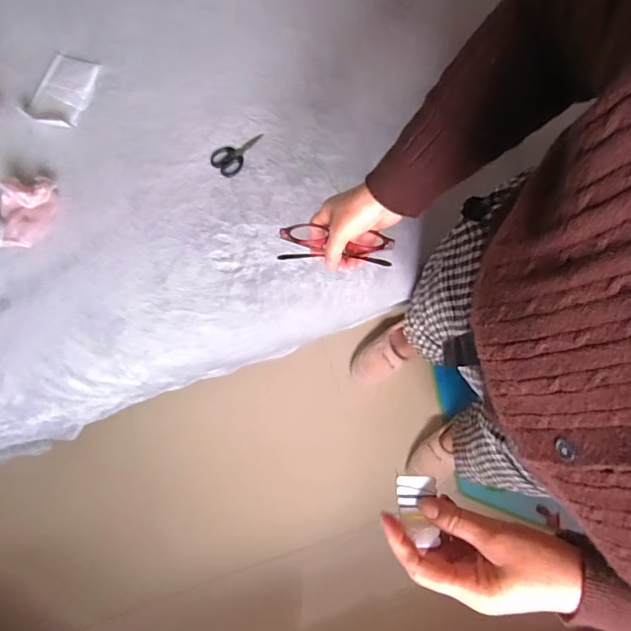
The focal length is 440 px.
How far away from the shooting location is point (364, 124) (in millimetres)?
871

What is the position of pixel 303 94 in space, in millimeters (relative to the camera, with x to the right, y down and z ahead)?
(-24, -453, 904)

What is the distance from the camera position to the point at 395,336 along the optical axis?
1289 mm

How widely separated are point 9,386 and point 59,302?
0.167 m

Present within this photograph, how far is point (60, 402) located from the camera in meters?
0.798

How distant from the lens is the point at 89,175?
85.9 centimetres

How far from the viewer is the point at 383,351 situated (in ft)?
4.087

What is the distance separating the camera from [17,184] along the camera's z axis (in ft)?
2.651

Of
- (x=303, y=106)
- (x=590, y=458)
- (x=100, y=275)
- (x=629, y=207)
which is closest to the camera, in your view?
(x=629, y=207)

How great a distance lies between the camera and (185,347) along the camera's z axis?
794 millimetres

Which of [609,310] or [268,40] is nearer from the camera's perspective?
[609,310]

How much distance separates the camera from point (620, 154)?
0.175 meters

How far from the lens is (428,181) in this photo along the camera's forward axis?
41.8 centimetres

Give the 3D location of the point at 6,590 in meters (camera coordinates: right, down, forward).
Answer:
(-0.994, 0.886, 1.419)

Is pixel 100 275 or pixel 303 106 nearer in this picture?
pixel 100 275

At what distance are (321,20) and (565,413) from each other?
3.179ft

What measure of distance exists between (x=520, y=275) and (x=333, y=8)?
3.052 ft

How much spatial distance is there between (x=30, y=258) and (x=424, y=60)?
0.860 metres

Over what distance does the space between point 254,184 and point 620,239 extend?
74.8 centimetres

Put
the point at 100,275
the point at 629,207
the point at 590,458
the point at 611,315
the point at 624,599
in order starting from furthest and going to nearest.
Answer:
1. the point at 100,275
2. the point at 624,599
3. the point at 590,458
4. the point at 611,315
5. the point at 629,207

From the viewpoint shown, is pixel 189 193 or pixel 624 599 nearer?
pixel 624 599

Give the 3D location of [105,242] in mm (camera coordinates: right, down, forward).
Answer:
(-392, -136, 821)

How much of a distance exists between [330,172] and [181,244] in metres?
0.315
